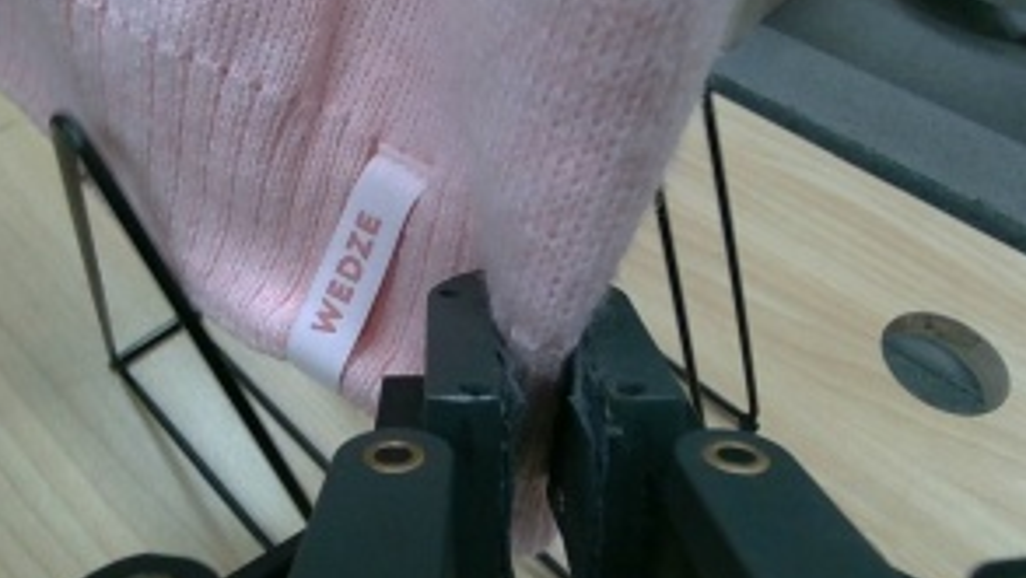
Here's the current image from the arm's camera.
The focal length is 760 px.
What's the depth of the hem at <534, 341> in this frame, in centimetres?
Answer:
around 9.1 centimetres
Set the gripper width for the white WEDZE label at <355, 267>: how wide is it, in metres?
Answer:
around 0.011 metres
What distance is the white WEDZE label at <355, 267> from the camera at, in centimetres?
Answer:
around 13.5 centimetres
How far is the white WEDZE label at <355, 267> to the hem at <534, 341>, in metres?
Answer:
around 0.053 metres
